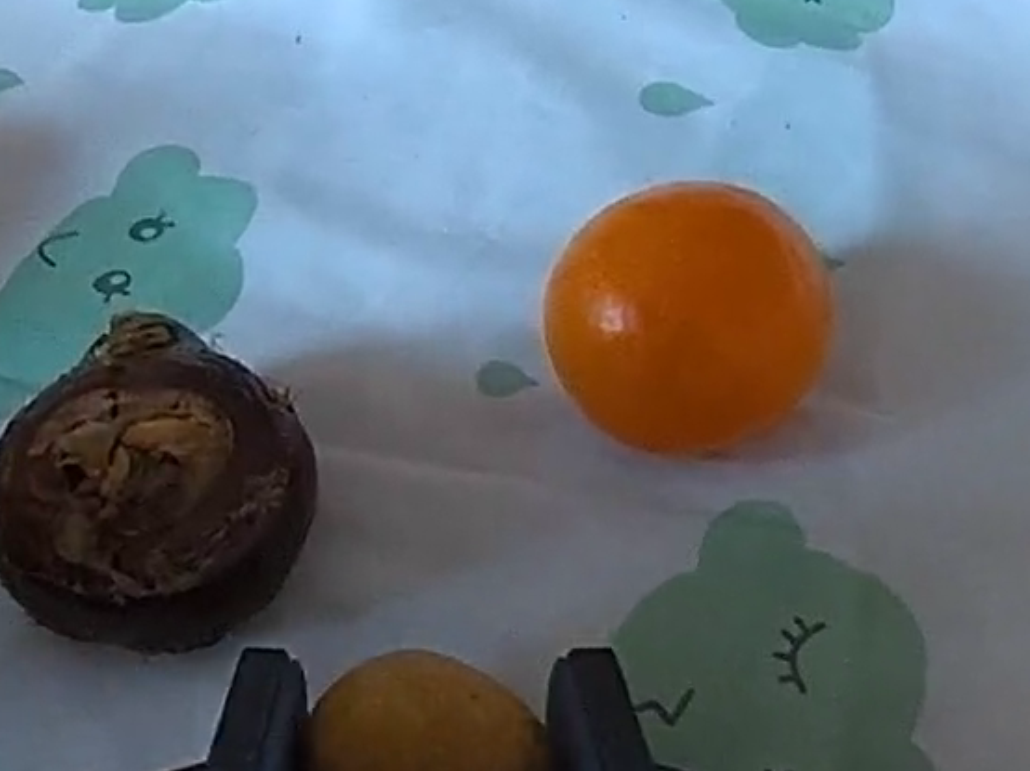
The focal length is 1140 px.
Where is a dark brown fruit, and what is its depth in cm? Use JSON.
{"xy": [149, 498], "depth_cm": 12.9}
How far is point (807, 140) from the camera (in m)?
0.200
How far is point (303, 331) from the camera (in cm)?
18.0
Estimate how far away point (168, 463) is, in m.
0.132
